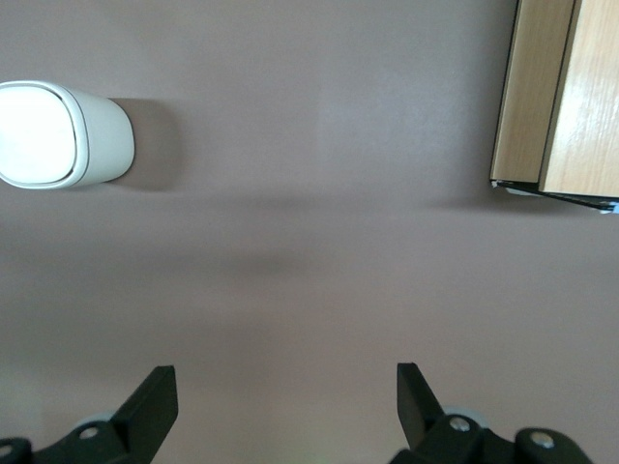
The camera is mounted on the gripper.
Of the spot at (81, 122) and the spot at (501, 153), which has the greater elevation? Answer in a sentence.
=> It's the spot at (81, 122).
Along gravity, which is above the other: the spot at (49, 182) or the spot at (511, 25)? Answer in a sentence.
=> The spot at (49, 182) is higher.
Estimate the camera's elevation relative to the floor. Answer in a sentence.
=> It's 0.564 metres up.
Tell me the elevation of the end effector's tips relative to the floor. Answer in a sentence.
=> The drop is 0.425 metres.
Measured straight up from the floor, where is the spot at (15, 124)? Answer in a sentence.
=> Its height is 0.141 metres.
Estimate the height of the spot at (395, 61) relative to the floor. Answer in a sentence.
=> Its height is 0.000 metres.
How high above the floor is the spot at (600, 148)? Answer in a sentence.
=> Its height is 0.159 metres.
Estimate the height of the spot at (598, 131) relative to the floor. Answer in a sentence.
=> It's 0.158 metres up.
